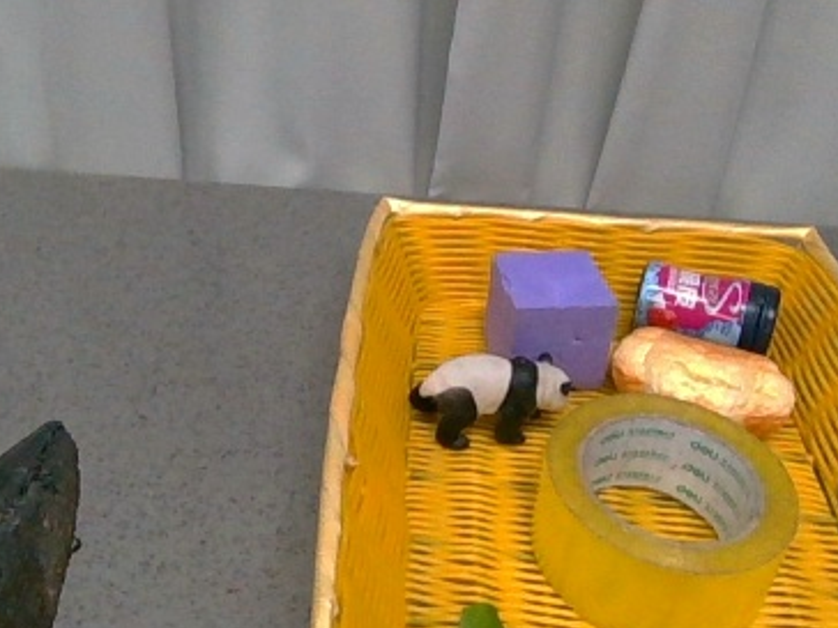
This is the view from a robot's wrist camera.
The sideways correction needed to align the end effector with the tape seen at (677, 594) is 12 centimetres to the right.
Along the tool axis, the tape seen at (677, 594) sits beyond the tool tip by 18 centimetres.
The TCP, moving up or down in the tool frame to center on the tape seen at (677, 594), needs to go 23 centimetres down.
